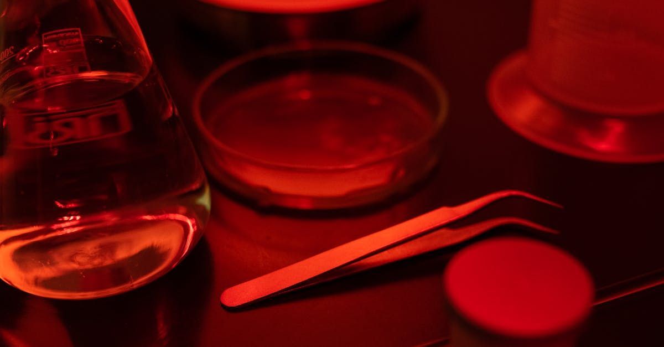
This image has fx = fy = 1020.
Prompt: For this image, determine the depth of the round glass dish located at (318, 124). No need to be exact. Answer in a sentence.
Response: From the lens, the round glass dish located at (318, 124) is about 40 centimetres away.

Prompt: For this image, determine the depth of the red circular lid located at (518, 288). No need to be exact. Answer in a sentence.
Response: From the lens, the red circular lid located at (518, 288) is about 26 centimetres away.

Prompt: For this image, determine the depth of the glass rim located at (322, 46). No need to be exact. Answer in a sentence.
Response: From the lens, the glass rim located at (322, 46) is about 42 centimetres away.

